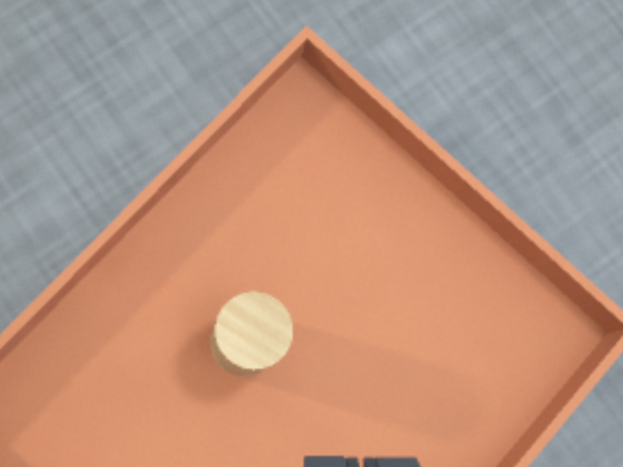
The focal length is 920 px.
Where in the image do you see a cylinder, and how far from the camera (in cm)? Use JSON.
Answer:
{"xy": [251, 334], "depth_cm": 32.8}

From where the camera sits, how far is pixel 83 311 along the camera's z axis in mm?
373

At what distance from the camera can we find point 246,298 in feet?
1.083

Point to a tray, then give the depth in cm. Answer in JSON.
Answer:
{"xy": [362, 374], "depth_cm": 38.4}

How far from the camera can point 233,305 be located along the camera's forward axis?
32.9 cm

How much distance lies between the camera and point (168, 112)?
39.8cm

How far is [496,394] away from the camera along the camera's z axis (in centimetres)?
39.0

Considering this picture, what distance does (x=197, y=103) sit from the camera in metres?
0.400

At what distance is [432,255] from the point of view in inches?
15.67
